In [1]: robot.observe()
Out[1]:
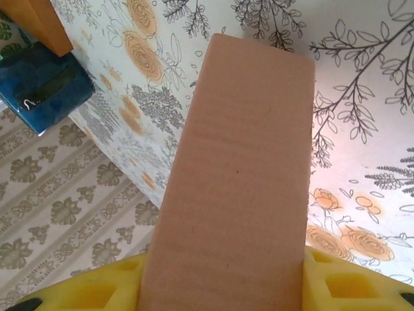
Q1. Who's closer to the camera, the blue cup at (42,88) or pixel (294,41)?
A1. pixel (294,41)

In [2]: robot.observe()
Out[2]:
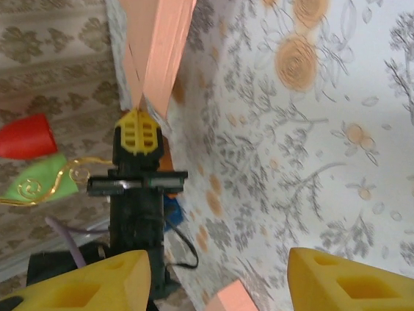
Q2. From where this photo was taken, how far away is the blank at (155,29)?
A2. 245 millimeters

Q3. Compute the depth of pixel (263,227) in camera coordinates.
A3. 321 millimeters

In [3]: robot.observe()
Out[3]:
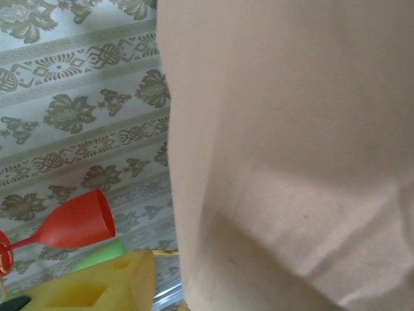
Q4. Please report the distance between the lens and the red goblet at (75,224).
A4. 432 millimeters

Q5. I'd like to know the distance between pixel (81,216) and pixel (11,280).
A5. 287 millimeters

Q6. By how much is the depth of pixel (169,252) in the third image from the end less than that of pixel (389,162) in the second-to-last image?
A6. 94 millimeters

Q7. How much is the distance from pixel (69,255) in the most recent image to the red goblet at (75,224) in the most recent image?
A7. 224 millimeters

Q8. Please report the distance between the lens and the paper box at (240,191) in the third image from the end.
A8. 82 millimeters

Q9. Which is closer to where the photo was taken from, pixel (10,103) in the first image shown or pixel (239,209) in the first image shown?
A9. pixel (239,209) in the first image shown

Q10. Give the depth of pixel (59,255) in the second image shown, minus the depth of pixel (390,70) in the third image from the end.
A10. 169 millimeters

